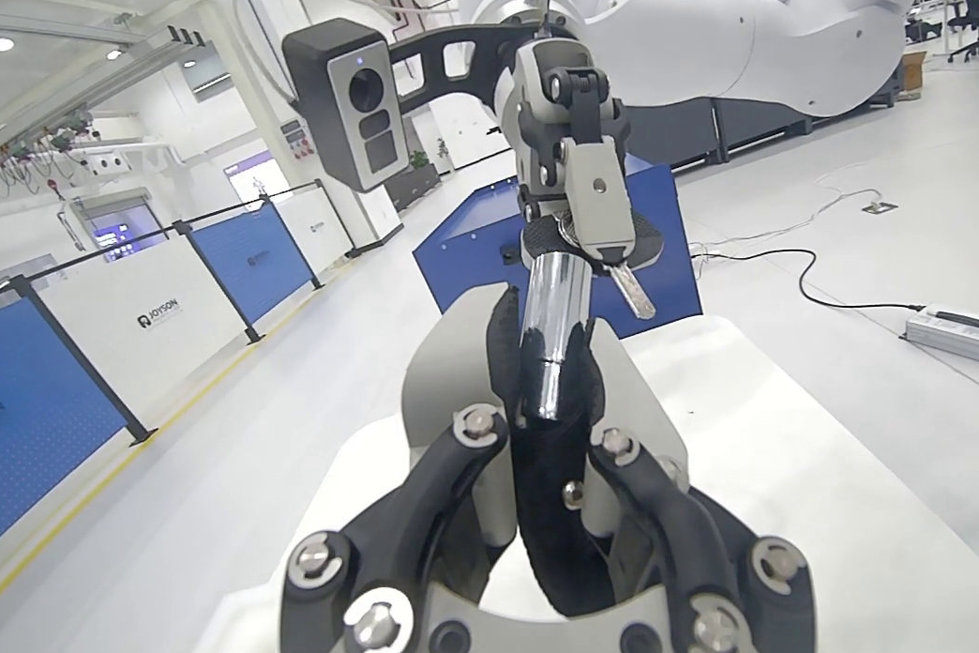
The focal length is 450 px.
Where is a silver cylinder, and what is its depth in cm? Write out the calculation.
Position in the image: (560, 278)
Endpoints: (543, 418), (564, 252)
Apparent size = sqrt((564 - 543)^2 + (418 - 252)^2) = 167 px
Actual size ≈ 4.5 cm
Distance from the camera = focal length * actual size / apparent size = 450 * 4.5 / 167 = 12.1 cm
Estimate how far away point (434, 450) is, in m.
0.080
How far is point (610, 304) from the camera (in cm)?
71.3
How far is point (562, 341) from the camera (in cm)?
11.4
